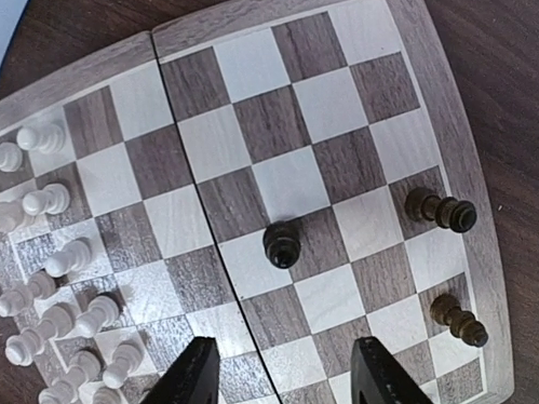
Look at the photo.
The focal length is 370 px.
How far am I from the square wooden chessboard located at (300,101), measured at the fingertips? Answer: 4.6 in
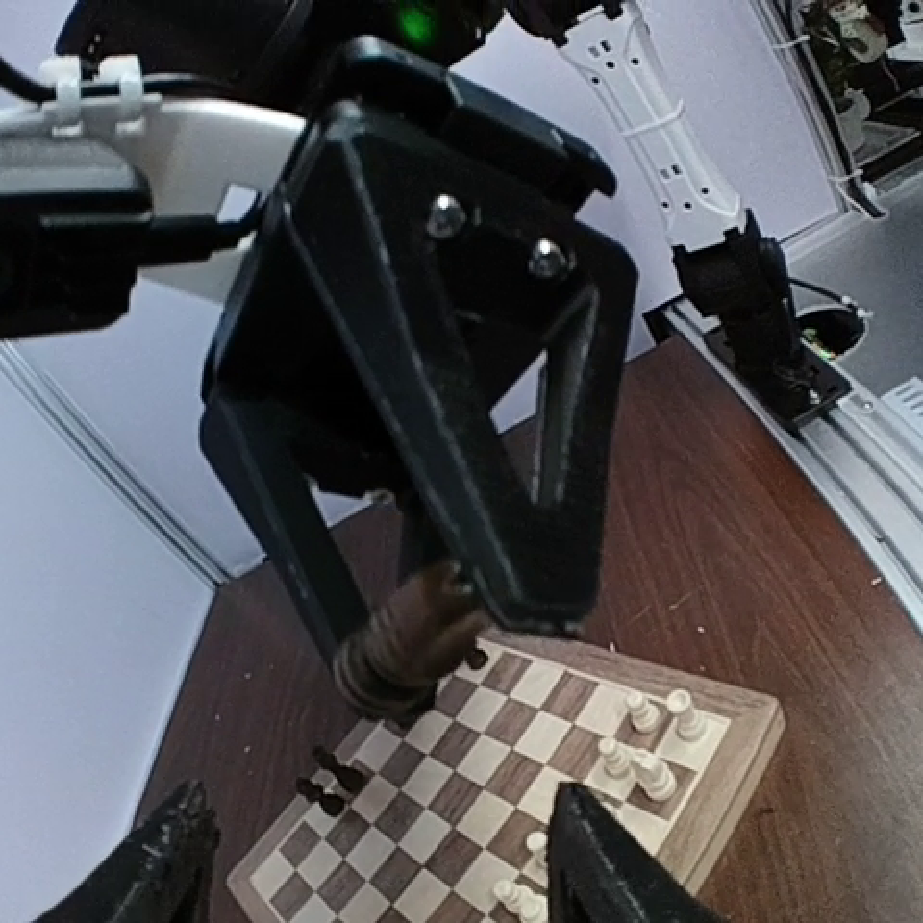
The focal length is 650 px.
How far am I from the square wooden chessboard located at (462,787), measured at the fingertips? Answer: 12.5 in
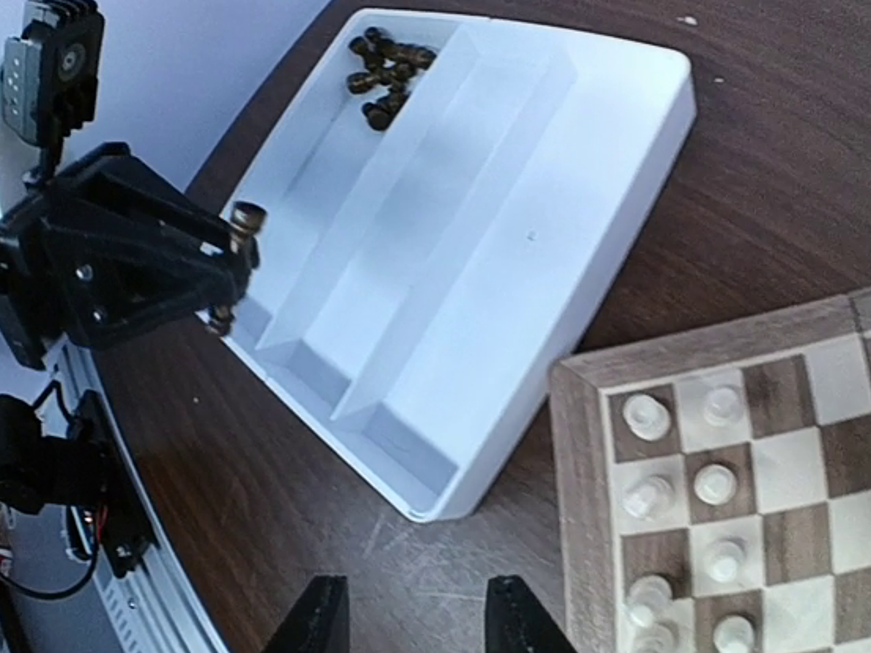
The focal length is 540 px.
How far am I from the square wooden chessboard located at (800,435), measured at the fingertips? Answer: 6.9 in
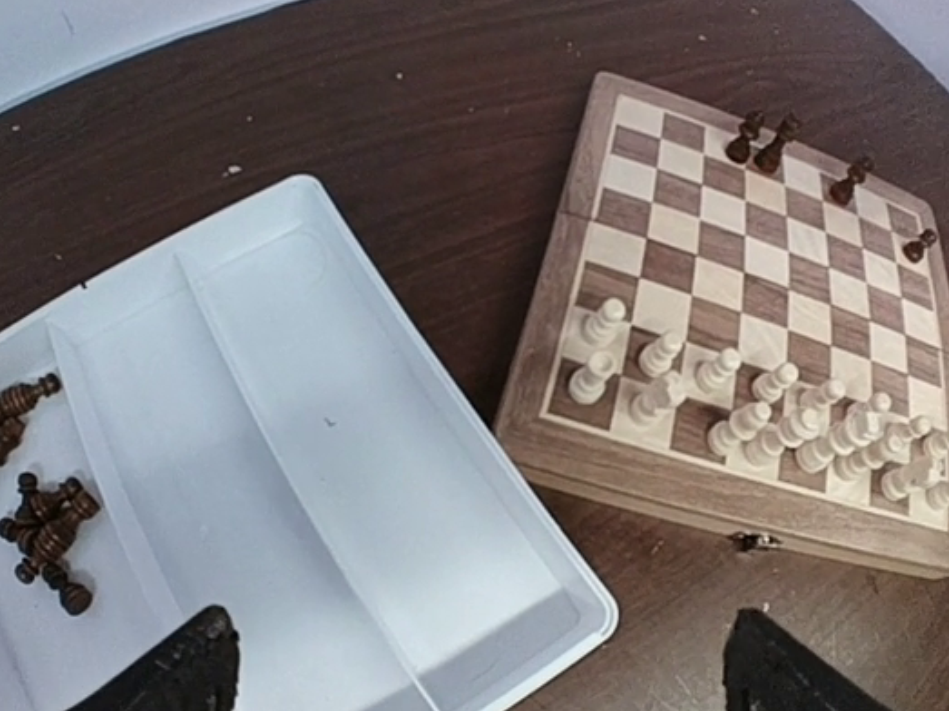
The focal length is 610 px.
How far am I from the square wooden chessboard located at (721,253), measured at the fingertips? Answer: 11.6 in
